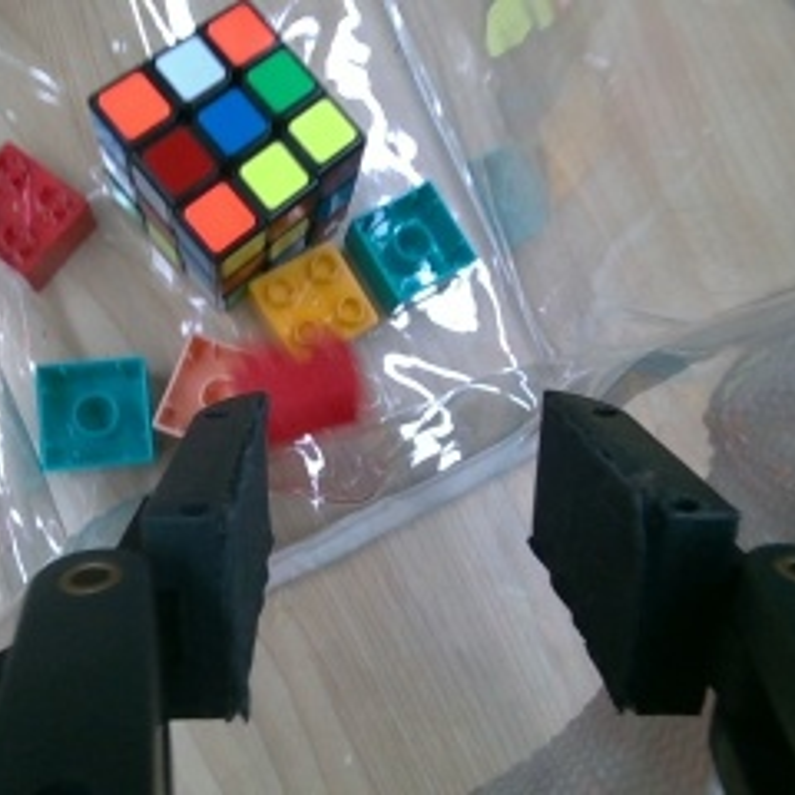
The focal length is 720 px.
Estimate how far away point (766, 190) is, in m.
0.292
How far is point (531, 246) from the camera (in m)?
0.269
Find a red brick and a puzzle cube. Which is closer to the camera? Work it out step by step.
Red brick: at (306, 395), depth ~ 22.6 cm
Puzzle cube: at (230, 140), depth ~ 19.2 cm
Compare the depths: 19.2 < 22.6
Answer: puzzle cube
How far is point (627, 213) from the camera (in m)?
0.279
